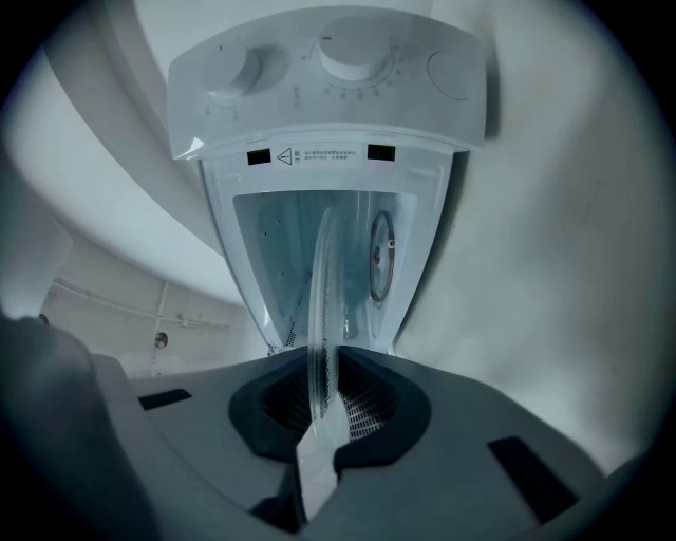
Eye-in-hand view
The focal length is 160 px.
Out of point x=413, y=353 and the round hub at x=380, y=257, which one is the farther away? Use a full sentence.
In this photo, of point x=413, y=353 and the round hub at x=380, y=257, the more distant one is the round hub at x=380, y=257.
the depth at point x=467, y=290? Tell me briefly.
The photo places point x=467, y=290 at a depth of 12.0 centimeters.
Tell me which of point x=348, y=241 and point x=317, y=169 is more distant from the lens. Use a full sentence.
Measured from the camera, the farther of point x=348, y=241 and point x=317, y=169 is point x=348, y=241.
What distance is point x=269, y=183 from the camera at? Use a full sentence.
The estimated depth of point x=269, y=183 from the camera is 13.1 centimeters.
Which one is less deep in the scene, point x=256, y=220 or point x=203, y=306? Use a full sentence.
Measured from the camera, the closer of point x=256, y=220 and point x=203, y=306 is point x=256, y=220.
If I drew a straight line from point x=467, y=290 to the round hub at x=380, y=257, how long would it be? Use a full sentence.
The distance from point x=467, y=290 to the round hub at x=380, y=257 is 18.5 centimeters.
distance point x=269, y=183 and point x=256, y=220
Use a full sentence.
A straight line from point x=269, y=183 to point x=256, y=220 would be 6.3 centimeters long.
